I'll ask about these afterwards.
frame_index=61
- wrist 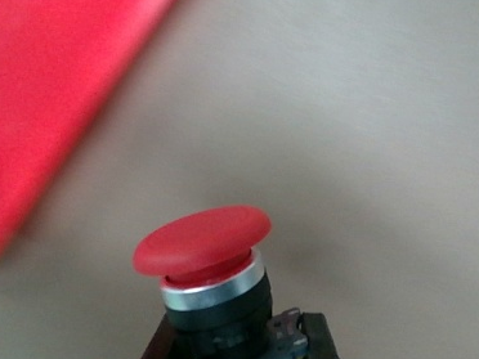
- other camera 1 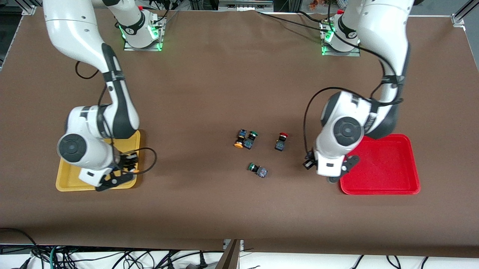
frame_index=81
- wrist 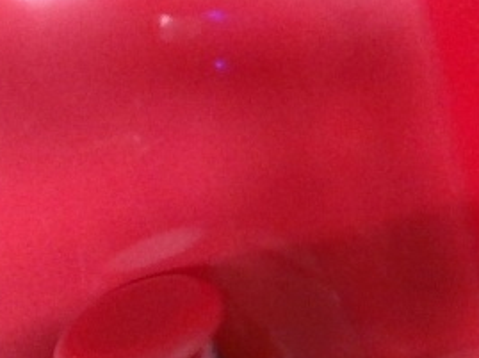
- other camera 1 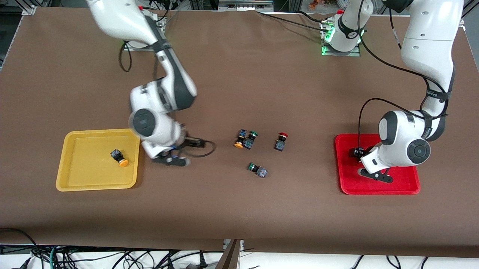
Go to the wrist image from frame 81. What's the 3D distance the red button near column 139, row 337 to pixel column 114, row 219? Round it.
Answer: Around 3 centimeters.
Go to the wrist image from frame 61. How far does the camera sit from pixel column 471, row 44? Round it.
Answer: Around 27 centimeters.
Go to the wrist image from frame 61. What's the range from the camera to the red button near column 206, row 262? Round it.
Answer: Around 13 centimeters.
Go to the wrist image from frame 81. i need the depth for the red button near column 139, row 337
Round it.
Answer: Around 16 centimeters.
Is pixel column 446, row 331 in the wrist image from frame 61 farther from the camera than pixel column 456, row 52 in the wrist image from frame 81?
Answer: Yes.
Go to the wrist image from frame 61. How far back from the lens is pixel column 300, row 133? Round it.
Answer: Around 29 centimeters.
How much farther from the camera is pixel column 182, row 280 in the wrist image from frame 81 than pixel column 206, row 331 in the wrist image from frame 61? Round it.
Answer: 4 centimeters.
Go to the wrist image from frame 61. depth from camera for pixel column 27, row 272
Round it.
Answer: Around 33 centimeters.
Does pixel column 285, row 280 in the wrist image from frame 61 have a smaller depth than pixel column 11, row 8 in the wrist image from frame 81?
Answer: No.
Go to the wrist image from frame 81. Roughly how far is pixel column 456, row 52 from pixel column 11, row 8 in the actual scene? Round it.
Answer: Around 10 centimeters.
